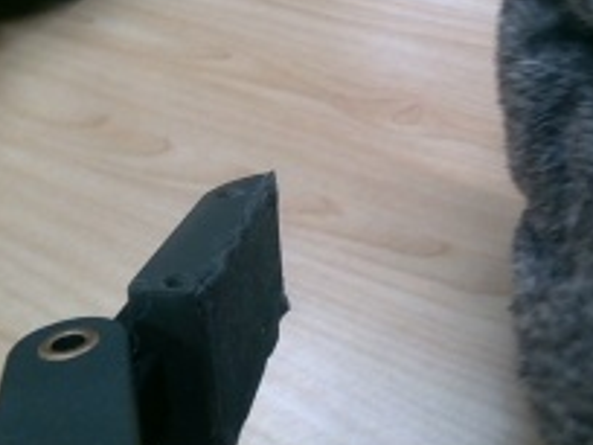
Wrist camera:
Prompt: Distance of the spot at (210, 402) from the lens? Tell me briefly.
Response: The distance from the camera to the spot at (210, 402) is 7.6 cm.

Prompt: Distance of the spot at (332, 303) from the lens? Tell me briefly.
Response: The distance from the camera to the spot at (332, 303) is 21.6 cm.

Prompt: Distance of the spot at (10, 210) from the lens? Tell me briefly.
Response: The distance from the camera to the spot at (10, 210) is 28.2 cm.

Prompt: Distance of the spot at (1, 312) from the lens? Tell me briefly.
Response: The distance from the camera to the spot at (1, 312) is 24.8 cm.

